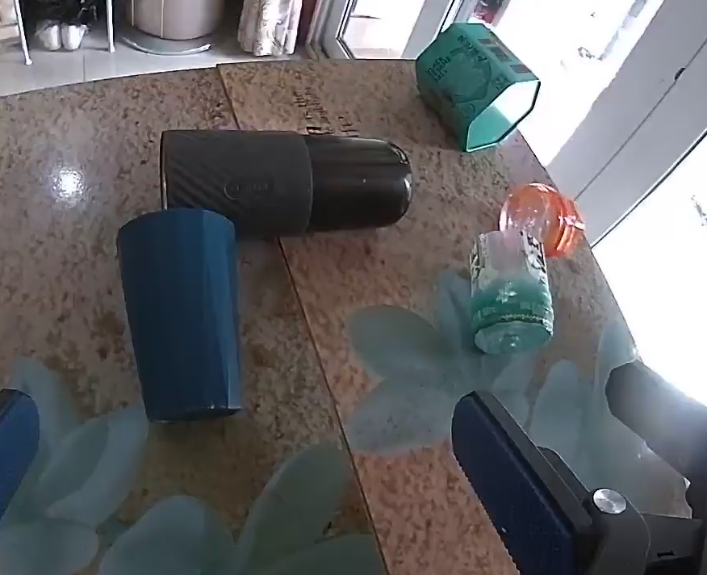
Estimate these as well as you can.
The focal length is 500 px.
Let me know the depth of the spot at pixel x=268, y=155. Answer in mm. 305
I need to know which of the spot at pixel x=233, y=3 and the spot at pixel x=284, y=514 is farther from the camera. spot at pixel x=233, y=3
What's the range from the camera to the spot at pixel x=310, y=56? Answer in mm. 1653
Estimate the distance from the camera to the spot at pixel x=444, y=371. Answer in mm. 364
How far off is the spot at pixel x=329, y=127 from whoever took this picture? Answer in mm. 442
